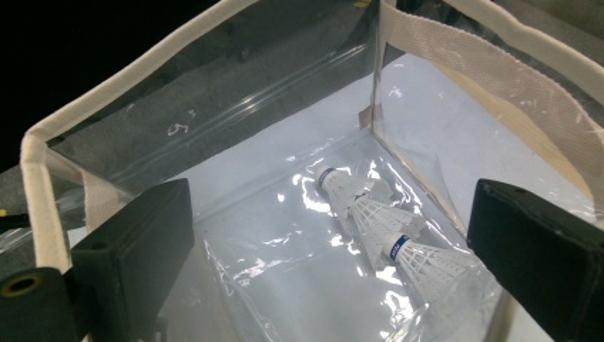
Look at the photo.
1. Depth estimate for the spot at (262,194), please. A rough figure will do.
Close to 14 in.
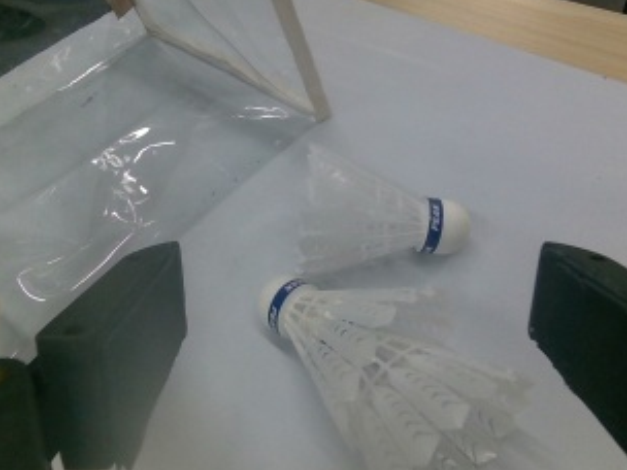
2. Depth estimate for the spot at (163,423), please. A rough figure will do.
Close to 7 in.
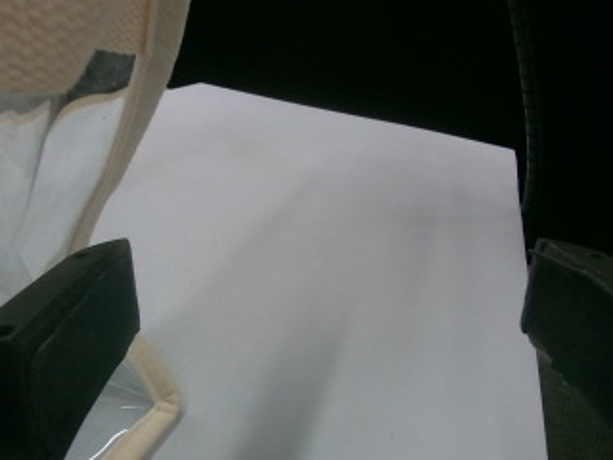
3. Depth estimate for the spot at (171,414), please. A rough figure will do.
Close to 6 in.
